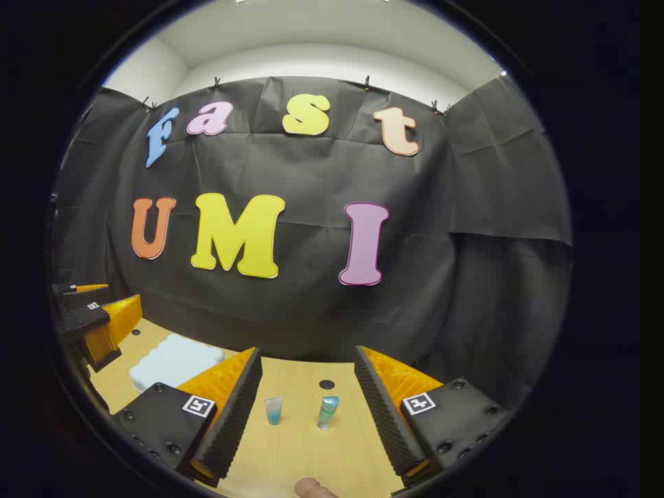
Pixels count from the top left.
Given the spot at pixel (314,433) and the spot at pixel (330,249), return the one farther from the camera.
spot at pixel (330,249)
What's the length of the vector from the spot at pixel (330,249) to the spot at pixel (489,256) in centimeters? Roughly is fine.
65
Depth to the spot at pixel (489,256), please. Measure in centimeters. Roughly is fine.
76
